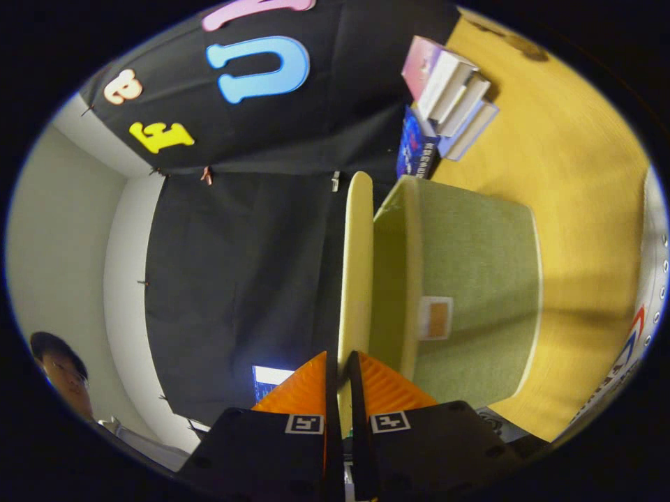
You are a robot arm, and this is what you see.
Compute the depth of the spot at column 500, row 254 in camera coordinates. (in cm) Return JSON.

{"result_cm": 18.6}

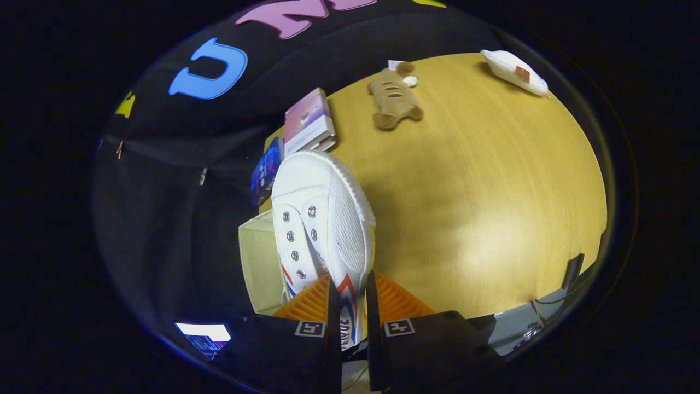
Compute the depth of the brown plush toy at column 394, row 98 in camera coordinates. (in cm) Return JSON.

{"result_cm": 33.8}

